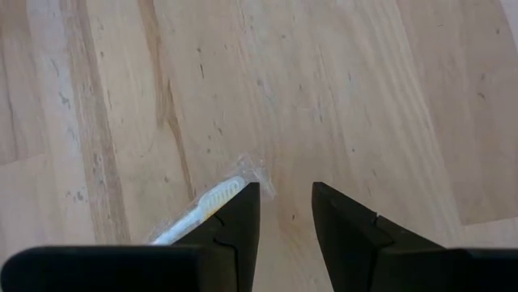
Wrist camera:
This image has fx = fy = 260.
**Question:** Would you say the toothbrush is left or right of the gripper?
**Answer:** left

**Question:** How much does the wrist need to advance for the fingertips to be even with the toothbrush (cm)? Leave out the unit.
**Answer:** 3.7

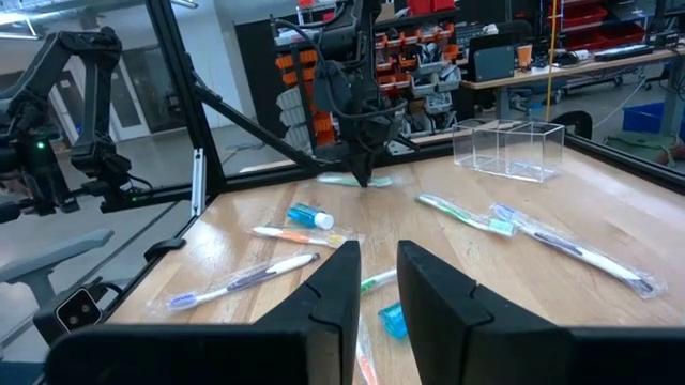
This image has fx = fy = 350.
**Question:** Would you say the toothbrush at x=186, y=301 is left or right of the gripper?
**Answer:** left

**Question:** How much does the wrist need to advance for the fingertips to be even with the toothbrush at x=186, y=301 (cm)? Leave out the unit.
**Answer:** 23.2

